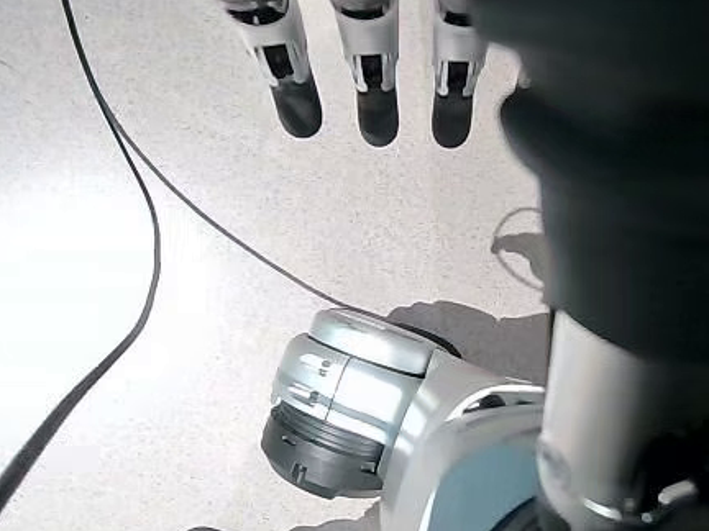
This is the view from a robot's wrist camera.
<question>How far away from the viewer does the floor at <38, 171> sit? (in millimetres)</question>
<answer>570 millimetres</answer>
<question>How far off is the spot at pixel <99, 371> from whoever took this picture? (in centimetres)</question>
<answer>58.0 centimetres</answer>
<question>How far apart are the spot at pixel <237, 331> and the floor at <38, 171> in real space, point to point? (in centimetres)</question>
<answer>26.1 centimetres</answer>
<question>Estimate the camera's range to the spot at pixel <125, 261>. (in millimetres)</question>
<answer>582 millimetres</answer>
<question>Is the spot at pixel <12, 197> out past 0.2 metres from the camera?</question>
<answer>Yes</answer>
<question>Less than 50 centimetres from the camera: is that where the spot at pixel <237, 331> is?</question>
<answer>No</answer>
